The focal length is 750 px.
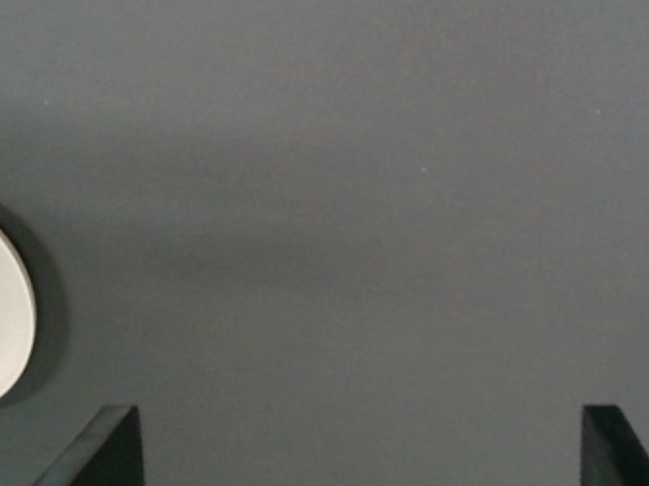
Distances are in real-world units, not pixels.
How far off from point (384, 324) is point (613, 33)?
26.5 cm

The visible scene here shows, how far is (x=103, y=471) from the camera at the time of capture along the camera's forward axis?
14.5cm

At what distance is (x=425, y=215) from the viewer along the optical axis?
534 mm

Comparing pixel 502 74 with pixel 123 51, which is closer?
pixel 502 74

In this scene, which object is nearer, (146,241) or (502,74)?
(502,74)

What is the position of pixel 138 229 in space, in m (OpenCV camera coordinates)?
(-0.139, -0.012, 0.584)

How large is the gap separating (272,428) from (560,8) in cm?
39.0

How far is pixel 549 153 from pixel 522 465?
250 millimetres

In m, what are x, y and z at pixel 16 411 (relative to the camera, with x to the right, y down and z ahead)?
(-0.255, 0.139, 0.667)

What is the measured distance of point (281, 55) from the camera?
0.514 meters

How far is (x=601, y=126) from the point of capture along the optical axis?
1.593ft

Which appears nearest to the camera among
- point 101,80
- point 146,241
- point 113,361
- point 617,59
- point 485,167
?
point 617,59

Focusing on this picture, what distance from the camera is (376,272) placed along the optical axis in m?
0.556

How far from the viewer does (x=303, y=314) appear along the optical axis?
0.581m

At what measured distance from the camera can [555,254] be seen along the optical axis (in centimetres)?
52.4

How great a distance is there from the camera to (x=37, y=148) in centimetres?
57.7

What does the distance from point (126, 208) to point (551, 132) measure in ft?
1.039

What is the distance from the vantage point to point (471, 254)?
537 millimetres

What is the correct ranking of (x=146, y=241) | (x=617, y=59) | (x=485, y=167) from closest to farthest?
(x=617, y=59)
(x=485, y=167)
(x=146, y=241)

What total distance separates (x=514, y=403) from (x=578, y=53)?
0.267 meters

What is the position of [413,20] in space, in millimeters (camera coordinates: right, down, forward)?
(60, -149, 487)

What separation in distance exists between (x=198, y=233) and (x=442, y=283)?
0.609ft
